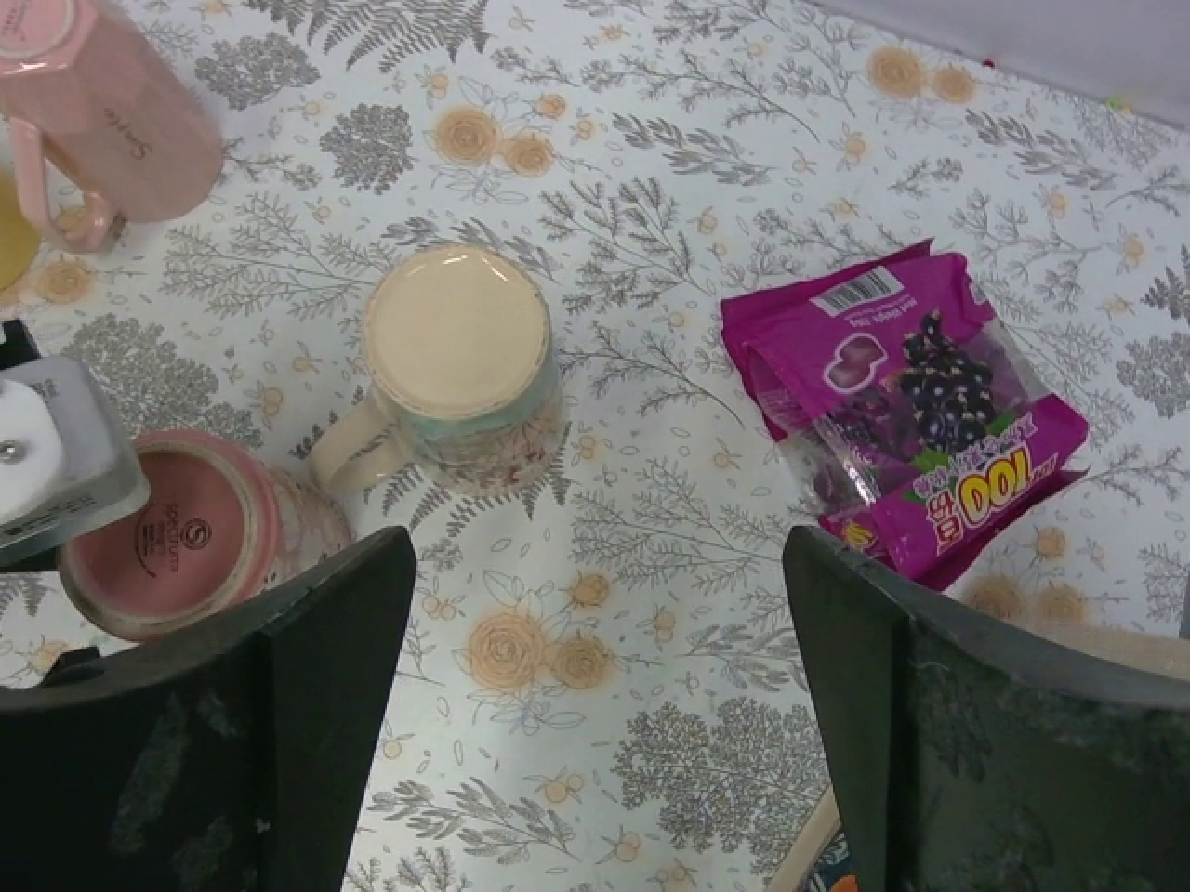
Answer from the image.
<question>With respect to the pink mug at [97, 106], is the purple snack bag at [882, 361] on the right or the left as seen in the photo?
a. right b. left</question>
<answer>a</answer>
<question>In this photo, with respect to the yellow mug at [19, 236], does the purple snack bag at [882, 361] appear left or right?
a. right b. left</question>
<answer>a</answer>
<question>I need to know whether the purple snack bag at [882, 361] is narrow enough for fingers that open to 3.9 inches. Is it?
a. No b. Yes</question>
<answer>a</answer>
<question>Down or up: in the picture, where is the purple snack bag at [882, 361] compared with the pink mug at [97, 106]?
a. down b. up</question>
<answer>a</answer>
